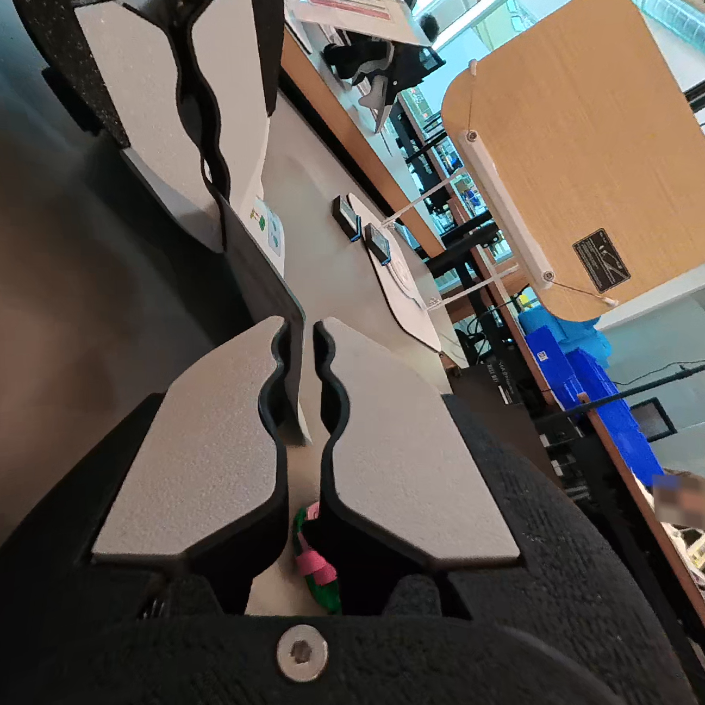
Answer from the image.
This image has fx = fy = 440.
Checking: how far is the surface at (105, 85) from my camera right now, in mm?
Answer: 137
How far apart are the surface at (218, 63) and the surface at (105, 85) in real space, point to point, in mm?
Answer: 41
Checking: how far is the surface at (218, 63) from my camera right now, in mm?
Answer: 155
